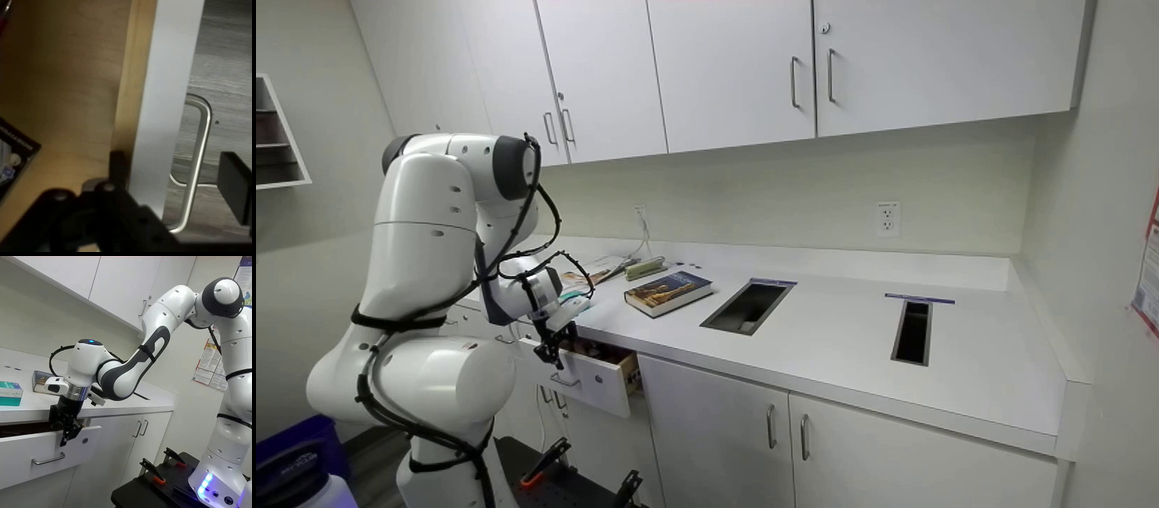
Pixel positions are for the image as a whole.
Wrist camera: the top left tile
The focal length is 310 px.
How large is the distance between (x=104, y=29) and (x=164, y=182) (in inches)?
5.57

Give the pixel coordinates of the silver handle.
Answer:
[199,147]

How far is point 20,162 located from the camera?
21.3 centimetres

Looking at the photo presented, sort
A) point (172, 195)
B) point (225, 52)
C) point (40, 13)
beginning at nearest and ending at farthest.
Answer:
point (40, 13) → point (225, 52) → point (172, 195)

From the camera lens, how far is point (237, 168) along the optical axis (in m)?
0.14

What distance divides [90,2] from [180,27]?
133 millimetres

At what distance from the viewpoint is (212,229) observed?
3.266ft

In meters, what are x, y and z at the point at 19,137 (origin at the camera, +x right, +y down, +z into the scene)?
(-0.077, 0.008, 0.220)

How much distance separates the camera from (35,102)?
0.816ft

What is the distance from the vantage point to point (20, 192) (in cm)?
26.8

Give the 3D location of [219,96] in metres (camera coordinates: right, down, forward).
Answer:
(0.264, -0.082, 0.893)

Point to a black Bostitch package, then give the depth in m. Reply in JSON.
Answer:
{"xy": [11, 145], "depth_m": 0.213}

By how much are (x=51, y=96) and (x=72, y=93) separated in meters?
0.02

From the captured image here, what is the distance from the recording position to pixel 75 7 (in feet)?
0.76

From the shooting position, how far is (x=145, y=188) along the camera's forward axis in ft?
0.44

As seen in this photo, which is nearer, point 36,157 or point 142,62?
point 142,62

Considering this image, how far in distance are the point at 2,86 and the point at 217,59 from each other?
2.396 feet

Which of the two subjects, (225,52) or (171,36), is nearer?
(171,36)

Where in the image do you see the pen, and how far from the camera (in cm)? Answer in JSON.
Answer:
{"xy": [5, 13], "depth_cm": 23.2}

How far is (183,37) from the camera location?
0.384 feet
